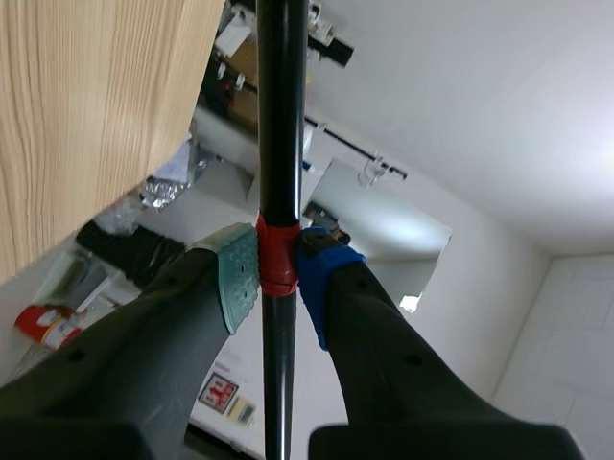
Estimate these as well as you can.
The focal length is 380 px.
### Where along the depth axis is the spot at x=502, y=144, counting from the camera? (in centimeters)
The depth is 178.5 cm.

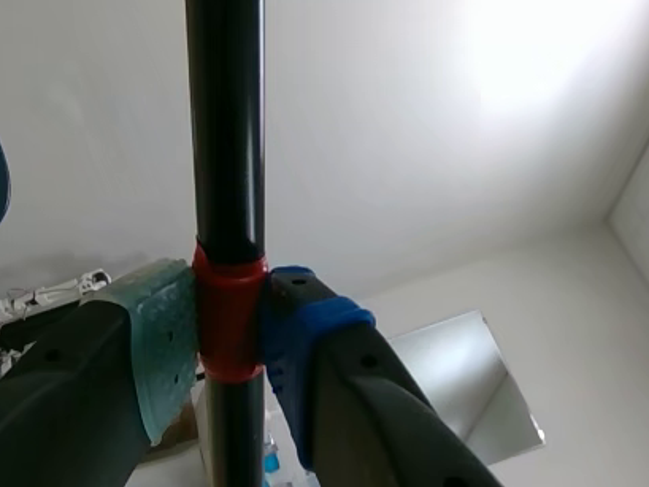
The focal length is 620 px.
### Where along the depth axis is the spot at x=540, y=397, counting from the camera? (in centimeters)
The depth is 253.2 cm.

